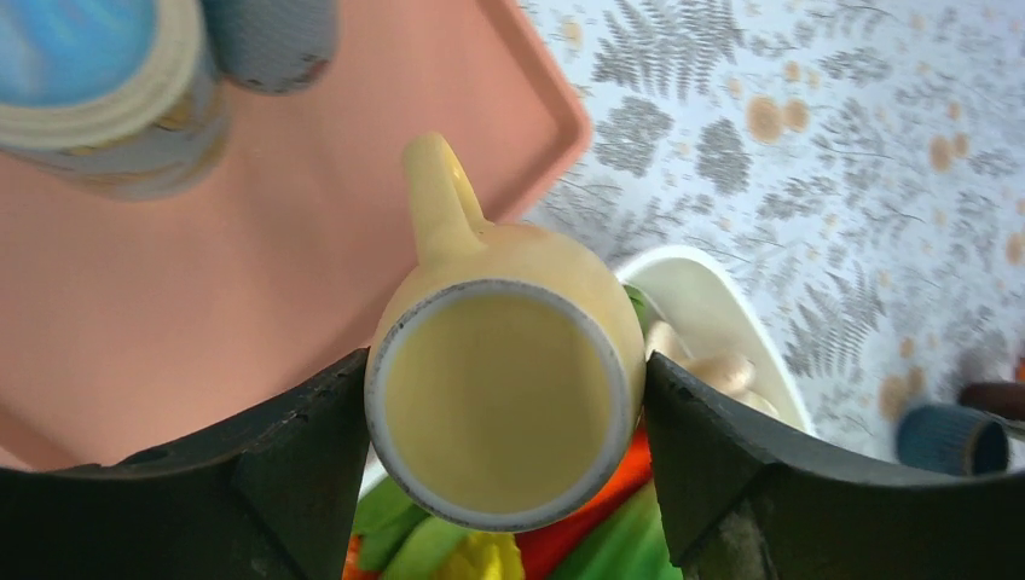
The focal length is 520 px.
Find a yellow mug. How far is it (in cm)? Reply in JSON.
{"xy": [507, 367], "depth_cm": 10.6}
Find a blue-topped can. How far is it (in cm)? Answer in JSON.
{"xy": [111, 97], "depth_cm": 15.2}
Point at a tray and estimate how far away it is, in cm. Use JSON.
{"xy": [183, 301], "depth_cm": 25.8}
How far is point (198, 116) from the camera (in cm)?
18.9
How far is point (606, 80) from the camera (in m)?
0.37
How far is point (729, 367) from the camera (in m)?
0.33
